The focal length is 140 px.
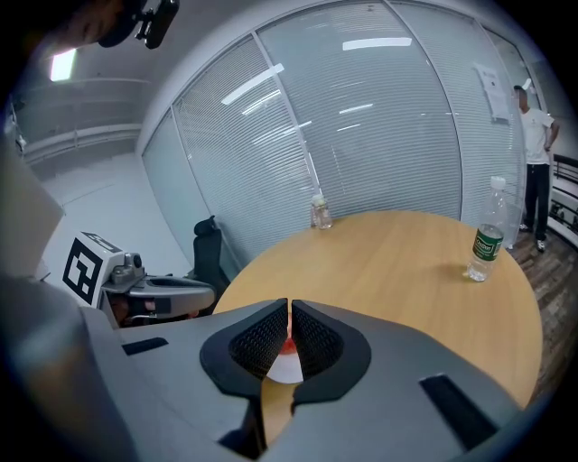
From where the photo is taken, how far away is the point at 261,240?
47.13 inches

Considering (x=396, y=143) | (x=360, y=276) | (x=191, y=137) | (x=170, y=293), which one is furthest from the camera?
(x=191, y=137)

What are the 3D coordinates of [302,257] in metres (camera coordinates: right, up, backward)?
(0.048, -0.103, -0.530)

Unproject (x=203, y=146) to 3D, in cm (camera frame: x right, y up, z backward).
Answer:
(-76.4, 75.5, -97.9)

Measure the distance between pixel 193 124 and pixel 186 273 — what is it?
1971mm

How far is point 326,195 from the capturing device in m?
0.875

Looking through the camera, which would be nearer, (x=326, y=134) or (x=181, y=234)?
(x=326, y=134)

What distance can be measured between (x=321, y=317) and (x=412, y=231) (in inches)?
21.37

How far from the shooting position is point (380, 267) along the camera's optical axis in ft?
1.084

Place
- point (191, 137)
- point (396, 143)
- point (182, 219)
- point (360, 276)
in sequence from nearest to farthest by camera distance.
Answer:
point (360, 276), point (396, 143), point (191, 137), point (182, 219)

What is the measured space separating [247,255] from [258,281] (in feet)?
3.030

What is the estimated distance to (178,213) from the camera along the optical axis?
1.429 m

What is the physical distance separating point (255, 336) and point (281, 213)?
98.8cm

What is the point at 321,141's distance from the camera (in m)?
0.745

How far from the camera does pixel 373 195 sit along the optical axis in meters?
0.779

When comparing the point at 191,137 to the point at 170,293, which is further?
the point at 191,137

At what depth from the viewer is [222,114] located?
81.9 centimetres

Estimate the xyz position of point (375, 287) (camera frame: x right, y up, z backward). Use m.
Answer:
(0.204, -0.134, -0.283)

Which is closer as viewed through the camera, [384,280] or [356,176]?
[384,280]

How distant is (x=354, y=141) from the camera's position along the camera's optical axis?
686 millimetres

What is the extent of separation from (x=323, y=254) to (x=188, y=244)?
6.172 ft

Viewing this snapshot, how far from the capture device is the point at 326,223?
695 mm

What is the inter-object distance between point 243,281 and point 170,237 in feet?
6.430
